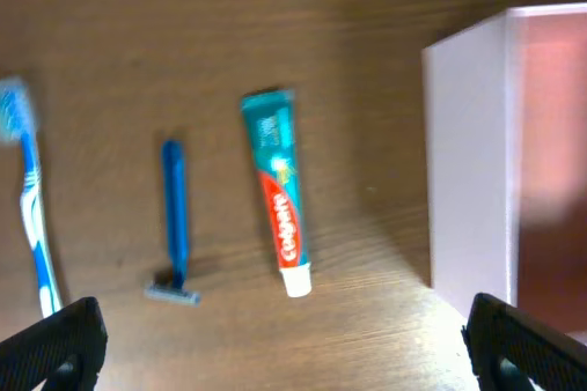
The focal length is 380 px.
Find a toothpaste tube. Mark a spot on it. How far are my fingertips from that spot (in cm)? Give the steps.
Where the fingertips would meet: pixel (285, 316), depth ≈ 9.5 cm
Toothpaste tube: pixel (266, 107), depth ≈ 26.1 cm
Ahead = object depth - fingertip depth = 26.1 - 9.5 = 16.6 cm
Right of the fingertips ≈ -1.5 cm
Down from the fingertips ≈ -8.7 cm
Total distance = √(ahead² + right² + down²) = √(16.6² + (-1.5)² + (-8.7)²) = 18.8 cm
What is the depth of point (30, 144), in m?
0.250
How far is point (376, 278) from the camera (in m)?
0.296
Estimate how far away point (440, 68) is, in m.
0.257
